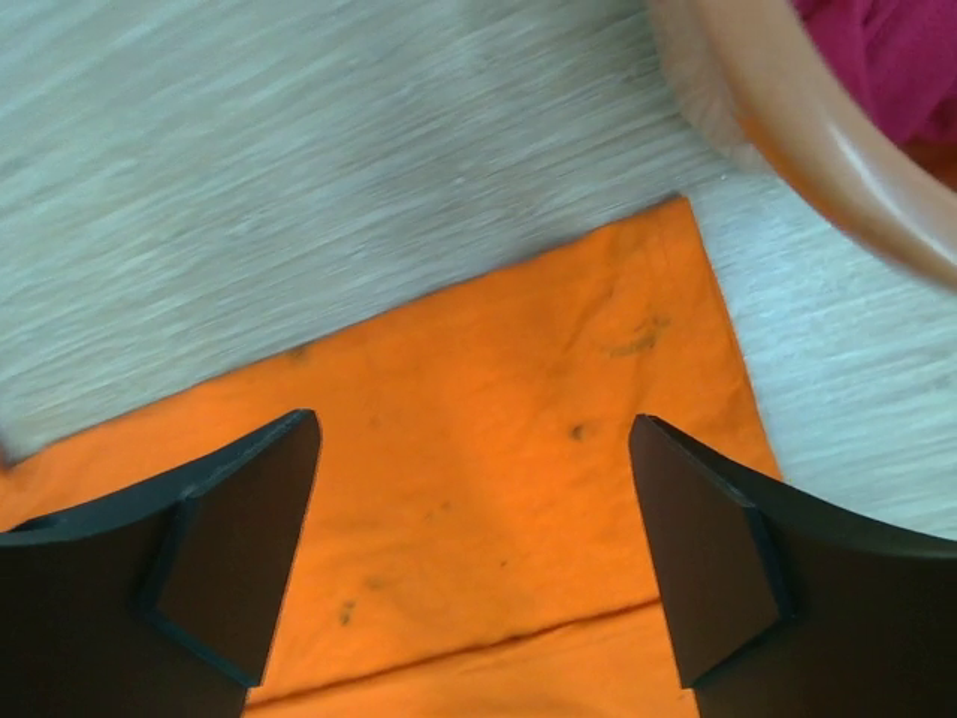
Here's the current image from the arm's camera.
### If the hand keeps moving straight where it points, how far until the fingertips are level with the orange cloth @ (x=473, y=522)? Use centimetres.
Still 4.0 centimetres.

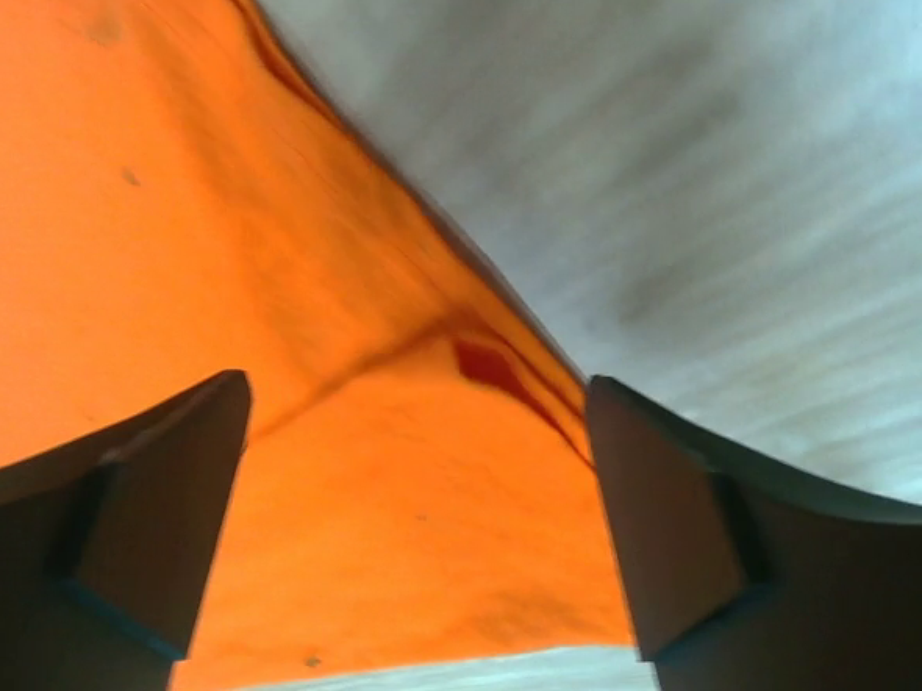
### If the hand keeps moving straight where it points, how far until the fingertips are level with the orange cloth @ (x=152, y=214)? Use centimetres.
Still 7.4 centimetres.

